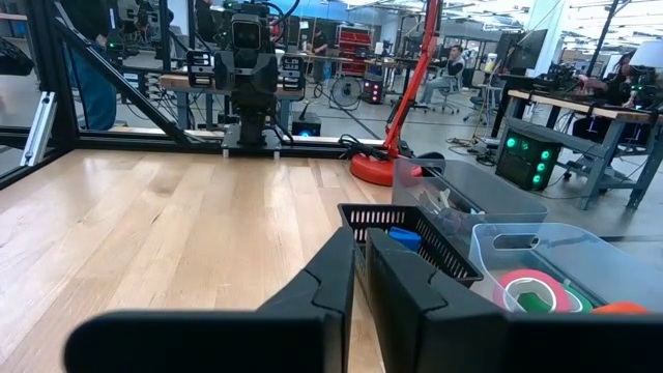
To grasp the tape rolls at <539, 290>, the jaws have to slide right.
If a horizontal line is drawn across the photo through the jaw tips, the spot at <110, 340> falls below it.
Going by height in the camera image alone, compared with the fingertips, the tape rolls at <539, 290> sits lower.
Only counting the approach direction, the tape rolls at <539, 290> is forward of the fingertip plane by 164 mm.
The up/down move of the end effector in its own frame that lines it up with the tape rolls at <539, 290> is 148 mm down.
